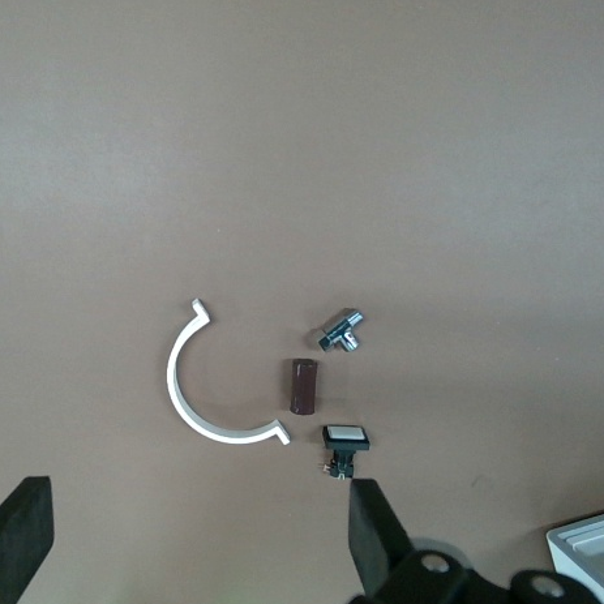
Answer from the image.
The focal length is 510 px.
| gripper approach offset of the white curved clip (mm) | 424 |
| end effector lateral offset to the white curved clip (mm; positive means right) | 16 |
